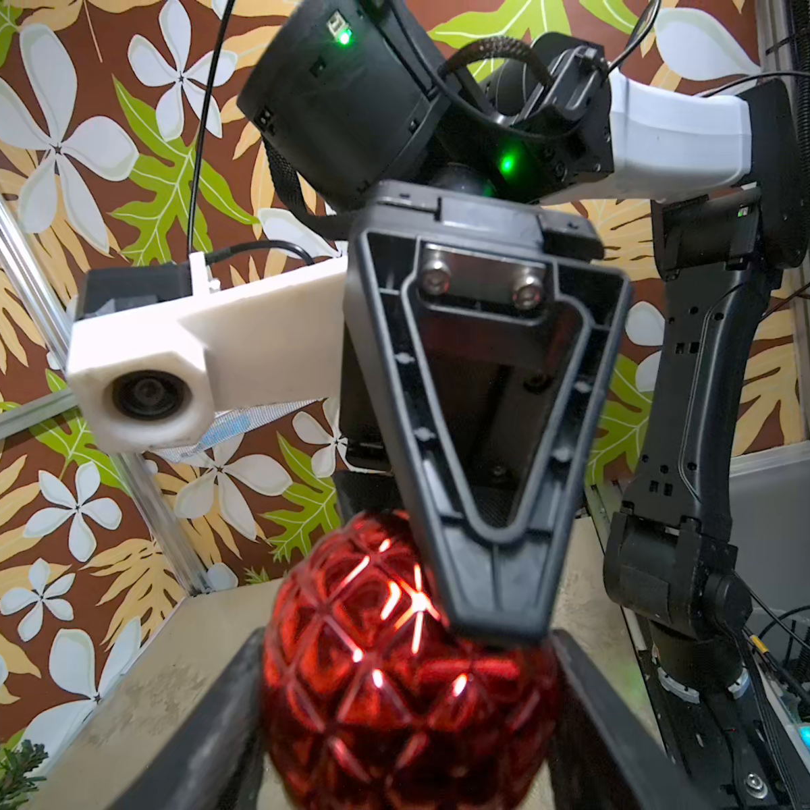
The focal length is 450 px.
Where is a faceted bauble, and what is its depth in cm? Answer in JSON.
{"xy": [397, 723], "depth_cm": 6.5}
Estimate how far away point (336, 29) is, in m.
0.150
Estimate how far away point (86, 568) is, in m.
0.708
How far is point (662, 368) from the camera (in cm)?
35.1
